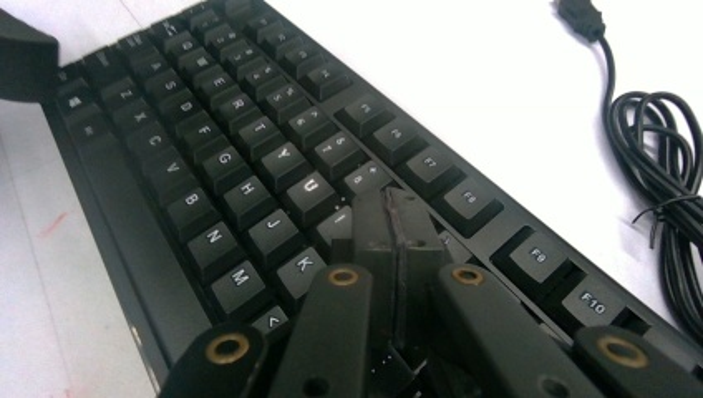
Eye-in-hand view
Input: Tell me how far into the scene point (322, 128) sits, measured from the camera.
Output: About 0.15 metres.
Input: Tell me if point (40, 150) is farther away than point (382, 121).
Output: Yes.
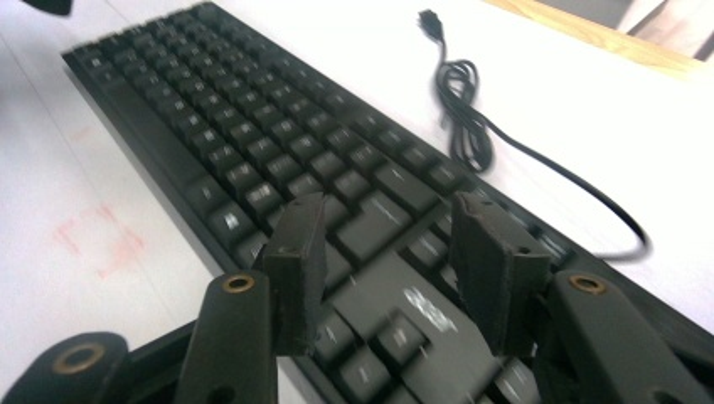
Input: Tell me how far into the scene point (591, 219) sits, measured from the camera.
Output: About 0.20 metres.
Input: Tell me if point (595, 219) is farther away than point (115, 292).
Output: Yes.
